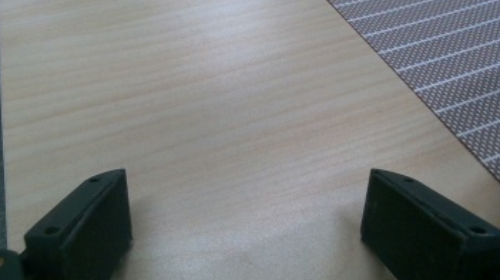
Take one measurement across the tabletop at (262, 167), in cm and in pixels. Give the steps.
Real span ≈ 18.0 cm
Edge pixels: (6, 167), (483, 167)
Span in the image = 483 - 6 = 477 px
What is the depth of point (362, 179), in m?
0.11
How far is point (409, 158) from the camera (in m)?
0.12
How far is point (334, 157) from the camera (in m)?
0.12
